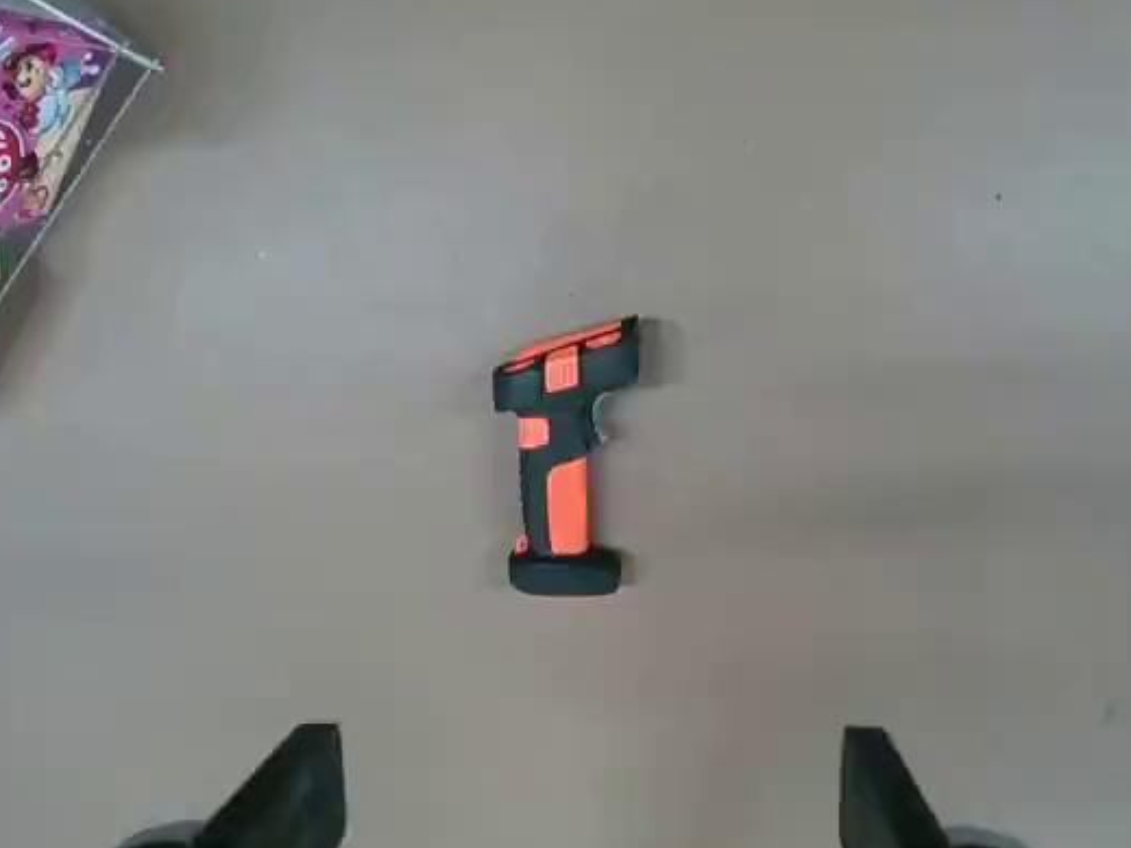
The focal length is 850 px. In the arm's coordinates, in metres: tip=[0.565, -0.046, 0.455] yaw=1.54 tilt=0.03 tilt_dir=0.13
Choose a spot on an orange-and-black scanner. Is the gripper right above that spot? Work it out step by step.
Orange-and-black scanner: pixel (554, 382)
Spot straight below the gripper: (638, 436)
Error right in the picture ≈ -0.053 m
Error up in the picture ≈ 0.041 m
Picture right, in the arm's axes = (cos(yaw), sin(yaw)) = (cos(1.54), sin(1.54)) = (0.031, 1.000)
Picture up, in the arm's axes = (-sin(yaw), cos(yaw)) = (-1.000, 0.031)
Move = error right × picture right + error up × picture up = -0.053 × (0.031, 1.000) + 0.041 × (-1.000, 0.031) = (-0.043, -0.052) m
Target = tip + move = (0.565, -0.046) + (-0.043, -0.052) = (0.522, -0.098) m
Length of the move = √((-0.043)² + (-0.052)²) = 0.067 m
Lined up (within 0.02 m)? 0.067 ≥ 0.02, so no
